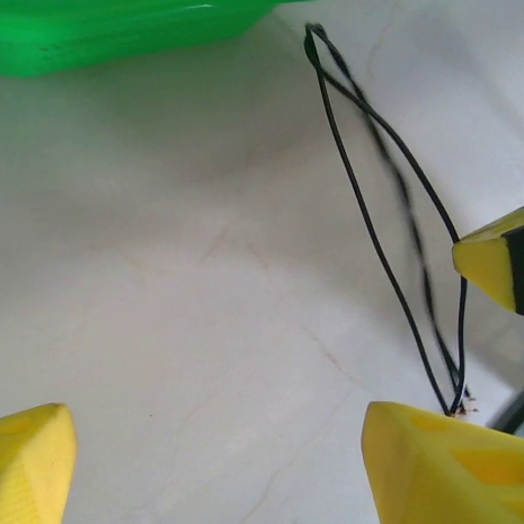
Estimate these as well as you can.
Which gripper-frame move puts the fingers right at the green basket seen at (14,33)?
Left by 7.2cm; up by 7.7cm; forward by 10.5cm.
